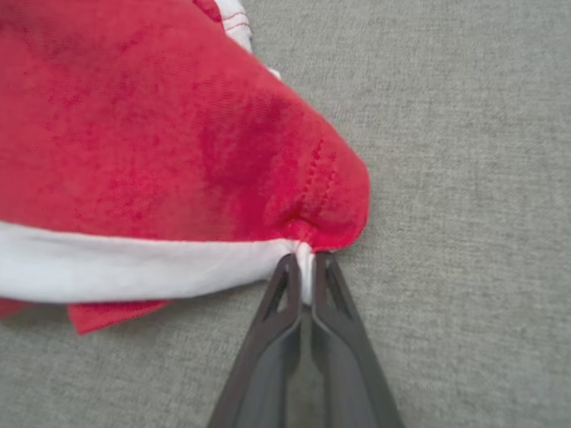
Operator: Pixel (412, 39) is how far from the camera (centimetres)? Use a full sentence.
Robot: Pixel (412, 39) is at a depth of 14.2 centimetres.
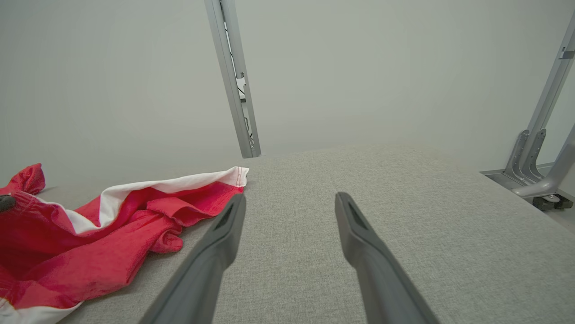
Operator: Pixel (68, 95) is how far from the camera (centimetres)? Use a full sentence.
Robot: Pixel (68, 95) is at a depth of 61.0 centimetres.
